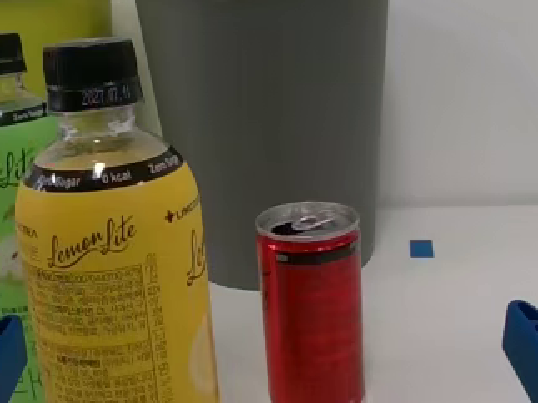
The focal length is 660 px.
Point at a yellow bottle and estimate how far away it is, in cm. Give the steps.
Position in the image: (124, 343)
Edges: (37, 336), (211, 317)
Size in the image = sqrt((211 - 37)^2 + (336 - 317)^2) = 175 px
Real size ≈ 5.9 cm
Distance from the camera = focal length * real size / size in the image = 660 * 5.9 / 175 = 22.3 cm
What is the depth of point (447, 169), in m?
0.640
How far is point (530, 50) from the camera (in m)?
0.597
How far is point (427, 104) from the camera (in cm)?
62.4
